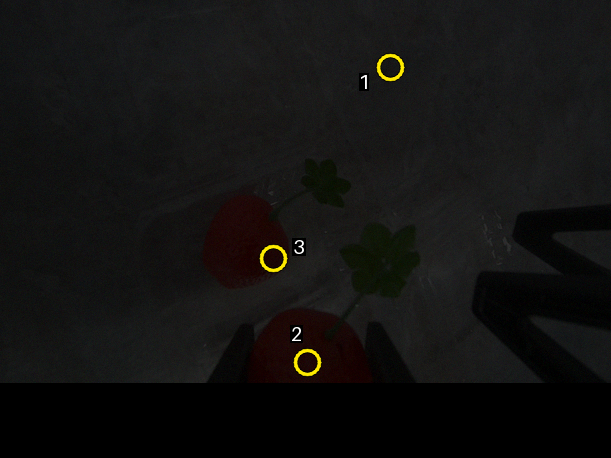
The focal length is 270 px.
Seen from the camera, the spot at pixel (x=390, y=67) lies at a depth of 187 mm.
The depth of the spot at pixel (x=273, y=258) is 129 mm.
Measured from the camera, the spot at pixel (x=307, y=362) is 74 mm away.
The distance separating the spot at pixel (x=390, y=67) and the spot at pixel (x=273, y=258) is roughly 145 mm.
